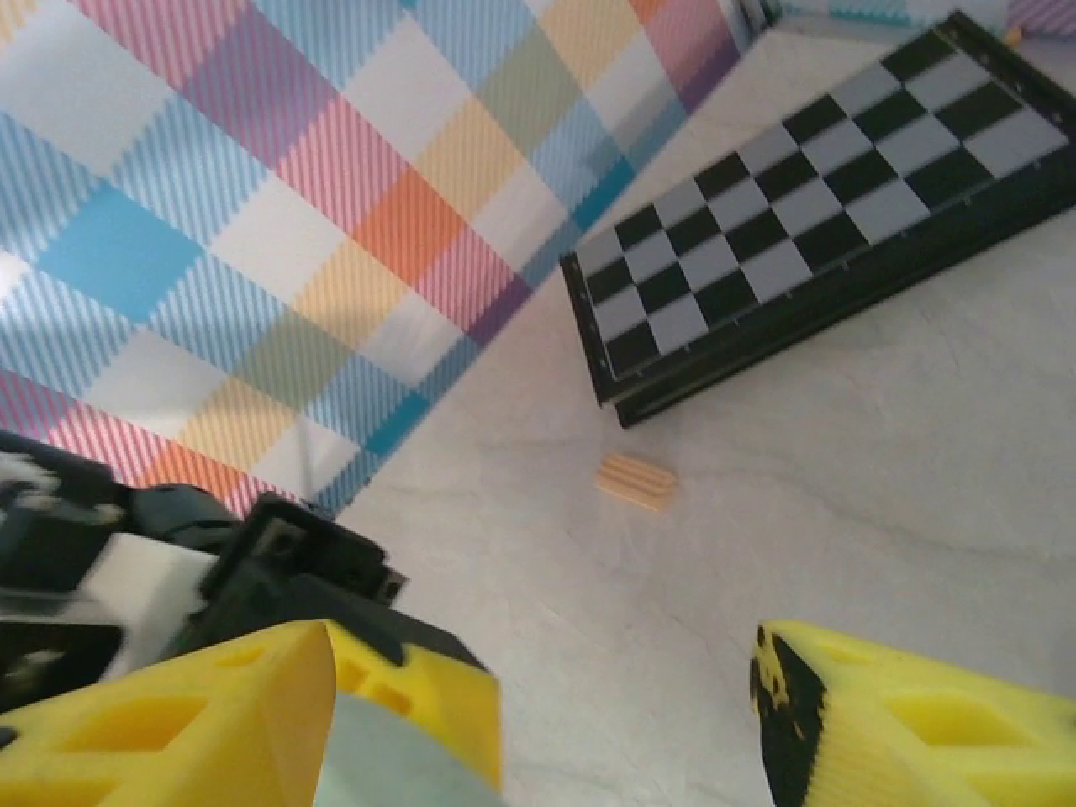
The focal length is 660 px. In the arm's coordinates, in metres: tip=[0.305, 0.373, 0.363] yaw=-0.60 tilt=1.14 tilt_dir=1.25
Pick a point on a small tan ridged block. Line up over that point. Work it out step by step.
Small tan ridged block: at (636, 481)
Where the gripper would land: (891, 802)
Offset right in the image ≈ -0.114 m
Offset up in the image ≈ 0.211 m
Image right, in the arm's axes = (cos(yaw), sin(yaw)) = (cos(-0.60), sin(-0.60)) = (0.825, -0.565)
Image up, in the arm's axes = (-sin(yaw), cos(yaw)) = (0.565, 0.825)
Move = offset right × image right + offset up × image up = -0.114 × (0.825, -0.565) + 0.211 × (0.565, 0.825) = (0.025, 0.238) m
New position = tip + move = (0.305, 0.373) + (0.025, 0.238) = (0.330, 0.611) m
Length of the move = √(0.025² + 0.238²) = 0.239 m
Lined up to begin with (within 0.02 m)? 0.239 ≥ 0.02, so no
